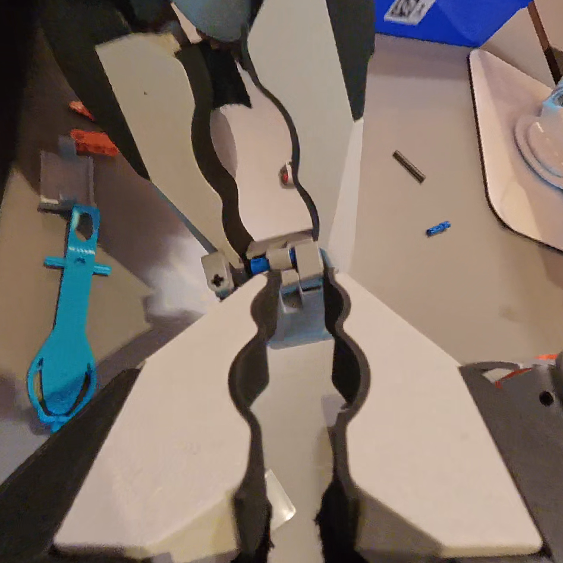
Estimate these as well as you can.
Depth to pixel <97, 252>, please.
about 24.2 centimetres
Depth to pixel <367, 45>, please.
about 14.1 centimetres
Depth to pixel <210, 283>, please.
about 16.9 centimetres
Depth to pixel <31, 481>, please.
about 7.1 centimetres
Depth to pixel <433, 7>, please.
about 42.9 centimetres
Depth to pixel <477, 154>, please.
about 42.3 centimetres
